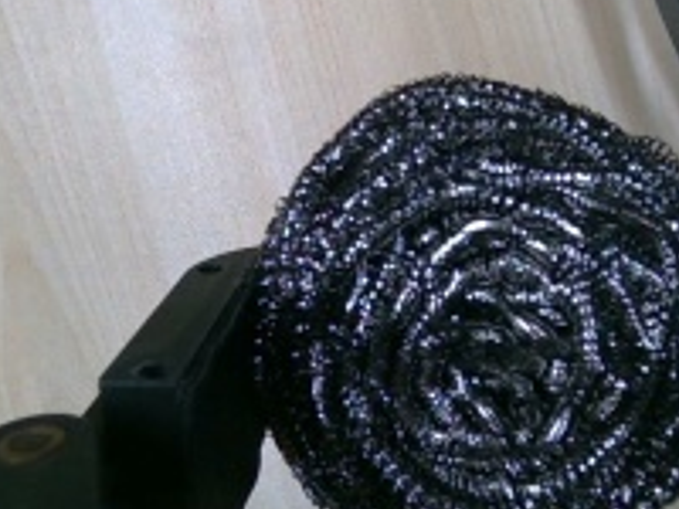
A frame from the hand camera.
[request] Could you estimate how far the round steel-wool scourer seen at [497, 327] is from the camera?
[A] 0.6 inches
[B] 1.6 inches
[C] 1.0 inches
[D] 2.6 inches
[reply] [D]
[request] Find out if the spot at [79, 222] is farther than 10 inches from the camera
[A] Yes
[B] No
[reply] [B]
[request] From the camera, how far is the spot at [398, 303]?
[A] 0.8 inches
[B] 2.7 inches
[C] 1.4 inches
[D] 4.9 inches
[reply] [B]
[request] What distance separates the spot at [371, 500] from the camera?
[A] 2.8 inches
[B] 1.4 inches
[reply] [A]
